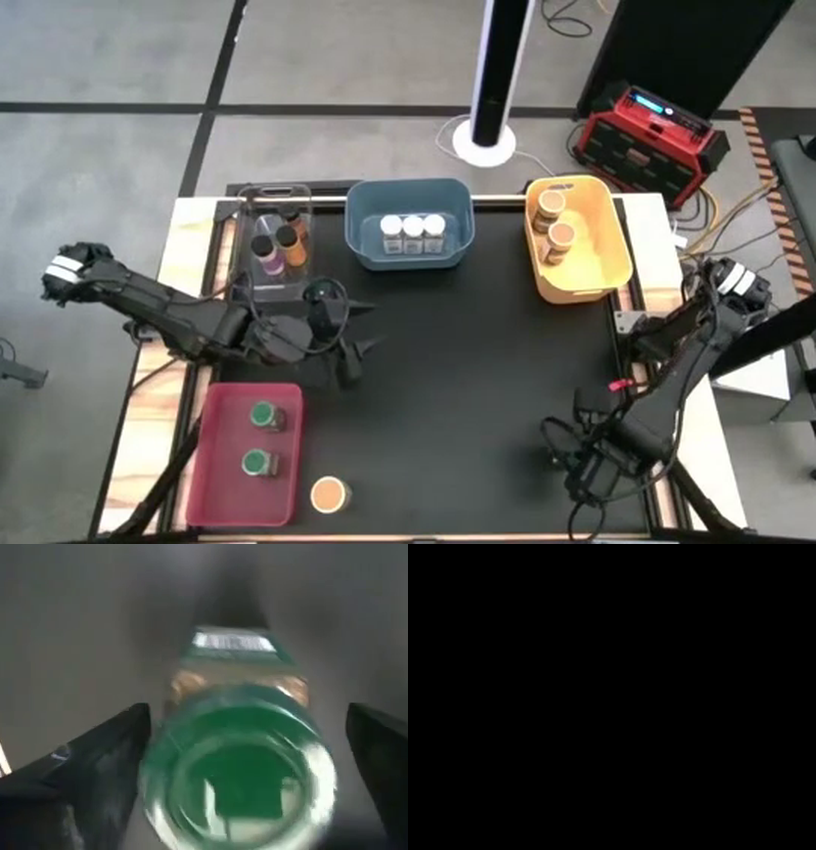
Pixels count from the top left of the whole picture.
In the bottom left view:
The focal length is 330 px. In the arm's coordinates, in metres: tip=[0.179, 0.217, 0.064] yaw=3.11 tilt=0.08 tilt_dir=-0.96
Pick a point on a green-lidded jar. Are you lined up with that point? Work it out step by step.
Green-lidded jar: pixel (237, 758)
Going straight down, the gripper lands at: (258, 721)
Error right in the image ≈ -0.005 m
Error up in the image ≈ 0.013 m (as if seen from straight overhead; perspective puts the point's pixel below the landing spot)
Image right, in the arm's axes = (cos(yaw), sin(yaw)) = (cos(3.11), sin(3.11)) = (-1.000, 0.032)
Image up, in the arm's axes = (-sin(yaw), cos(yaw)) = (-0.032, -1.000)
Move = error right * image right + error up * image up = -0.005 * (-1.000, 0.032) + 0.013 * (-0.032, -1.000) = (0.005, -0.013) m
Goal = tip + move = (0.179, 0.217) + (0.005, -0.013) = (0.184, 0.204) m
Distance to move = sqrt(0.005^2 + (-0.013)^2) = 0.014 m
Lined up (within 0.02 m)? 0.014 < 0.02, so yes
